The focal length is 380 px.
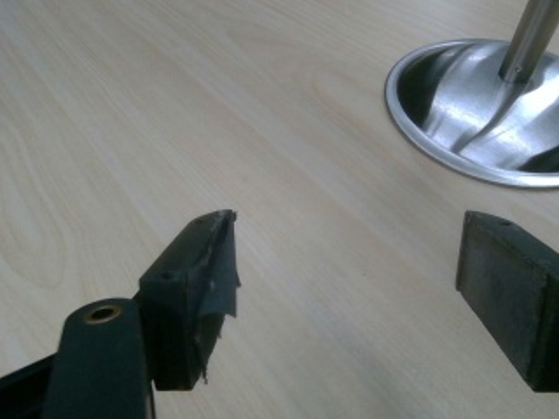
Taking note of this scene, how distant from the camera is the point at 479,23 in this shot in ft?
0.94

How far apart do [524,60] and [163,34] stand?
0.26 metres

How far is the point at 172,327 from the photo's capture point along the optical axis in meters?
0.07

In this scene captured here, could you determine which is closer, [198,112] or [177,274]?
[177,274]

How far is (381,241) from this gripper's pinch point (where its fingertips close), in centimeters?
7.3

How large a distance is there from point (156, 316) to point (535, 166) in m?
0.20

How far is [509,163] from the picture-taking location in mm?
194

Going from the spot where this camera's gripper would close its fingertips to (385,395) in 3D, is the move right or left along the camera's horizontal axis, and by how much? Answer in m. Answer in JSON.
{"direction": "right", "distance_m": 0.021}

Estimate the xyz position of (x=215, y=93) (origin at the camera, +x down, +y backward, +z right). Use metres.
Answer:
(-0.077, -0.255, -0.041)

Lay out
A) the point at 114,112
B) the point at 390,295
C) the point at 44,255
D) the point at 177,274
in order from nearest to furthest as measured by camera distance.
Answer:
1. the point at 177,274
2. the point at 390,295
3. the point at 44,255
4. the point at 114,112

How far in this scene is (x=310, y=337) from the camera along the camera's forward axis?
15.4 centimetres

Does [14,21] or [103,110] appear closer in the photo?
[103,110]

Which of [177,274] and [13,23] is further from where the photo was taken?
[13,23]

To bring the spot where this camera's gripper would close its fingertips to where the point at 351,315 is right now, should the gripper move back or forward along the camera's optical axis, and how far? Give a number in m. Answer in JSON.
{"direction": "forward", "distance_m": 0.047}

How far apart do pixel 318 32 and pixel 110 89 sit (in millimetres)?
157

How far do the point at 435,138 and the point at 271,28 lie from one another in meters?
0.17

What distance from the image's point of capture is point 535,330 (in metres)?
0.07

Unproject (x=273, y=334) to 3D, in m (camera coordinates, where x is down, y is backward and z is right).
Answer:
(0.051, -0.157, -0.002)

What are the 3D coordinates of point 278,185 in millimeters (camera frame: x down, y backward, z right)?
(-13, -203, 0)

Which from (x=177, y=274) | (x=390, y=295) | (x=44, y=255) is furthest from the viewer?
(x=44, y=255)

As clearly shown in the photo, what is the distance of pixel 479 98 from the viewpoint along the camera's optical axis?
0.22 m

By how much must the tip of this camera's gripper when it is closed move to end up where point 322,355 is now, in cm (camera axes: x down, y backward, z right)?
(5.1, -3.8, -0.1)

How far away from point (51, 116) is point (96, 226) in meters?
0.10

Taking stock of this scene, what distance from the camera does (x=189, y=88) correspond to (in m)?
0.26

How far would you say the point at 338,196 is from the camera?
0.20 meters

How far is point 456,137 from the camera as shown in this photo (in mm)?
209

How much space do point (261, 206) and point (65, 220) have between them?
0.325ft
